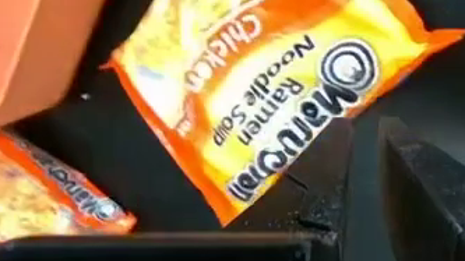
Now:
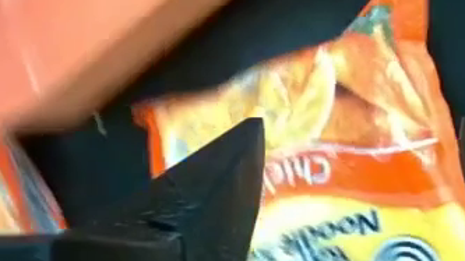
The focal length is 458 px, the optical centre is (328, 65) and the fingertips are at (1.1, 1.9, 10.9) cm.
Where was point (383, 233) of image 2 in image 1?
[317, 48]
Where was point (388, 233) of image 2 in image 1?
[321, 46]
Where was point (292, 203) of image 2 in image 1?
[242, 65]
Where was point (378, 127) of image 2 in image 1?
out of view
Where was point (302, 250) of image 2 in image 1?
[263, 96]
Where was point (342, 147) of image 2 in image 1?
out of view
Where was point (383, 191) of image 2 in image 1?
[305, 15]
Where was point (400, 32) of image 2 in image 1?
out of view
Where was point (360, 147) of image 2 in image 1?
out of view
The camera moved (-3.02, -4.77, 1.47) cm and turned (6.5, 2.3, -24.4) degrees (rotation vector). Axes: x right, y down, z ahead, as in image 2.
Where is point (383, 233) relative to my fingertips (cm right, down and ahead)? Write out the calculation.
In image 1: (317, 48)
Lens distortion: small
Without the rotation = (317, 48) rotated by (-6.5, -2.3, 24.4) degrees = (296, 92)
Shift in y = 92 - 233 = -141 px
Pixels from centre = 92 - 65 = 27 px
Depth = (focal length × move down - pixels from centre × move ahead) / shift = (458 × (-4.77) - 27 × 1.47) / (-141) = (-2184.66 - 39.69) / (-141) = -2224.35 / (-141) = 15.8 cm
Right of the camera = (x - centre x) × depth / focal length = (383 - 328) × 15.8 / 458 = 1.9 cm
Down from the camera = (y - centre y) × depth / focal length = (233 - 65) × 15.8 / 458 = 5.8 cm
Offset = (right, down, depth) - fingertips = (1.9, 5.8, 15.8) - (1.1, 1.9, 10.9) = (0.8, 3.9, 4.9) cm
Would closing now pinch that exact spot? no
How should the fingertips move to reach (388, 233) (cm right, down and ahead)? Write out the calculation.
In image 1: (321, 46)
Lens distortion: small
Without the rotation = (321, 46) rotated by (-6.5, -2.3, 24.4) degrees = (301, 91)
Shift in y = 91 - 233 = -142 px
Pixels from centre = 91 - 65 = 26 px
Depth = (focal length × move down - pixels from centre × move ahead) / shift = (458 × (-4.77) - 26 × 1.47) / (-142) = (-2184.66 - 38.22) / (-142) = -2222.88 / (-142) = 15.7 cm
Right of the camera = (x - centre x) × depth / focal length = (388 - 328) × 15.7 / 458 = 2.1 cm
Down from the camera = (y - centre y) × depth / focal length = (233 - 65) × 15.7 / 458 = 5.8 cm
Offset = (right, down, depth) - fingertips = (2.1, 5.8, 15.7) - (1.1, 1.9, 10.9) = (1.0, 3.9, 4.8) cm
Would closing now pinch that exact spot? no
